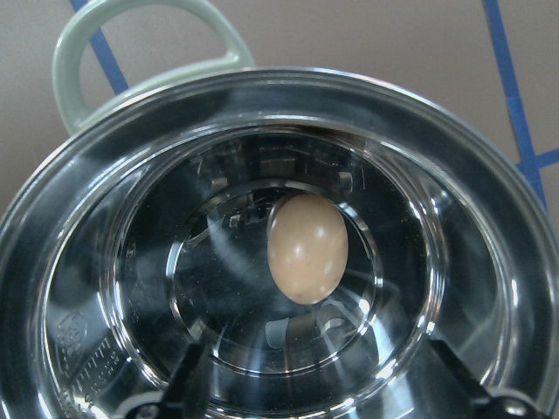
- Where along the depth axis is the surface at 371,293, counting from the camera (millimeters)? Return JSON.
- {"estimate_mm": 260}
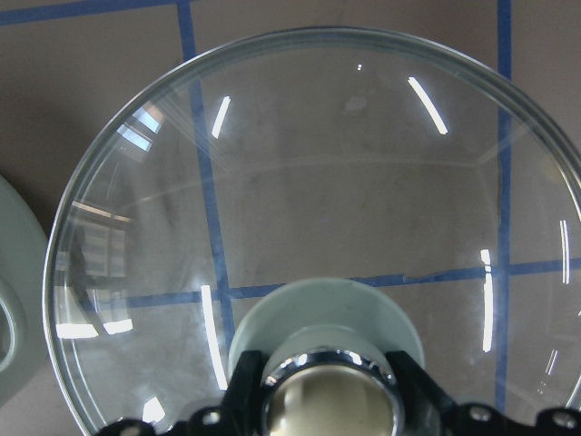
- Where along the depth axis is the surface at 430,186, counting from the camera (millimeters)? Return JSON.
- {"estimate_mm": 328}
